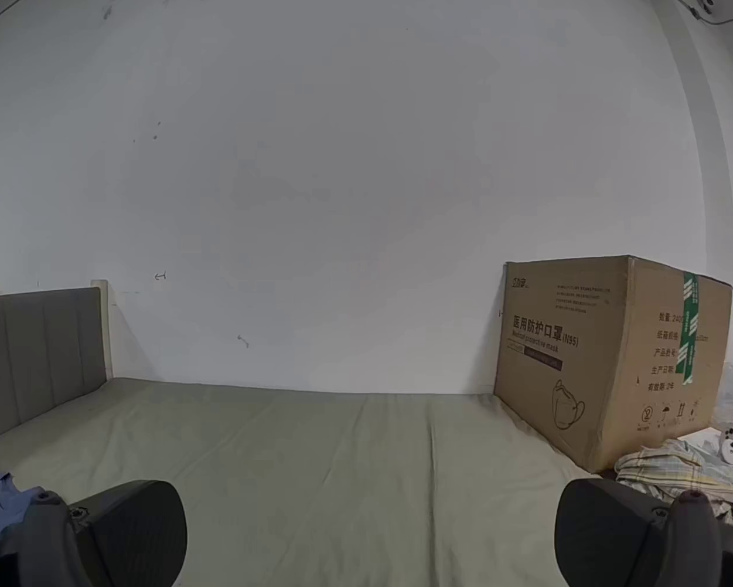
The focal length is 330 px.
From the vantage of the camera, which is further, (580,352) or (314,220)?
(314,220)

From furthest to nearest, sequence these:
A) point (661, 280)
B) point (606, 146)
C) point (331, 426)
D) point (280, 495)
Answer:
point (606, 146) > point (331, 426) > point (661, 280) > point (280, 495)

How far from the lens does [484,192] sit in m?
1.129

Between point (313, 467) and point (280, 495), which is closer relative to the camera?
point (280, 495)

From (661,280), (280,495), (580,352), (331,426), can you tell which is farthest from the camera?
(331,426)

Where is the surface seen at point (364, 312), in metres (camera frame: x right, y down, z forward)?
(-0.008, 0.065, 1.124)

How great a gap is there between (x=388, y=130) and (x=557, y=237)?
0.739 meters

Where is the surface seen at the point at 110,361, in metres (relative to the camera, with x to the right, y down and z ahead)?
(-1.011, 0.239, 1.042)

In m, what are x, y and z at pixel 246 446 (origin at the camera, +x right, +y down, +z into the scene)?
(-0.275, 0.341, 0.669)

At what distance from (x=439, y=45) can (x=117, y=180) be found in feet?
4.484

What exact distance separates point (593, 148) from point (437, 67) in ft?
2.370

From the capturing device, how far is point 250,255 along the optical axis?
1.089 m

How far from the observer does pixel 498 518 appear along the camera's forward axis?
0.448 metres

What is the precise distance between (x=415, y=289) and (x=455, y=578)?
902 millimetres

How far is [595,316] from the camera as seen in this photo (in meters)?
0.655

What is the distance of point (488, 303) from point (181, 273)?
110.4 cm

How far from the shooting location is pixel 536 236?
1.138 m

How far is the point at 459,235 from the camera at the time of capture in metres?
1.135

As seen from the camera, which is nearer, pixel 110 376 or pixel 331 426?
pixel 331 426

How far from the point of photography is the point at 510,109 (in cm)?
111.3

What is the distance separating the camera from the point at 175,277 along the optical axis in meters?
1.071

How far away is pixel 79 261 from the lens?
3.383ft

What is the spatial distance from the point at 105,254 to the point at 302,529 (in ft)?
4.039
